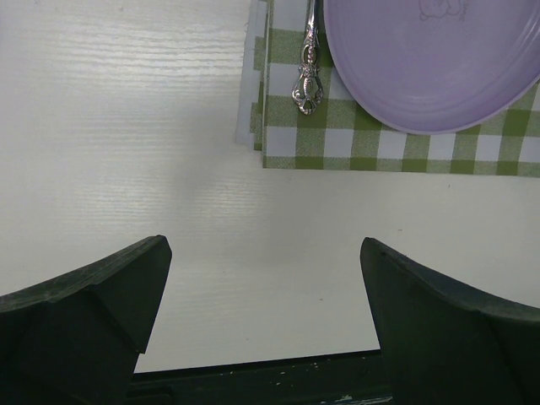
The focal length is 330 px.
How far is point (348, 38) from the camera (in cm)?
25.6
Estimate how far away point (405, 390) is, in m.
0.10
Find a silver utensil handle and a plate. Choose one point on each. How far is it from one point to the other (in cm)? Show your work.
Silver utensil handle: pixel (308, 80), depth: about 26.2 cm
Plate: pixel (430, 59), depth: about 27.1 cm
Gap across the image: about 10.5 cm
Depth gap = 27.1 - 26.2 = 0.9 cm
Total distance = sqrt(gap across the image^2 + depth gap^2) = sqrt(10.5^2 + 0.9^2) = 10.5 cm
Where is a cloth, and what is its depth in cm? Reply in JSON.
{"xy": [337, 143], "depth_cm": 28.3}
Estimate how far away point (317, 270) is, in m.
0.32
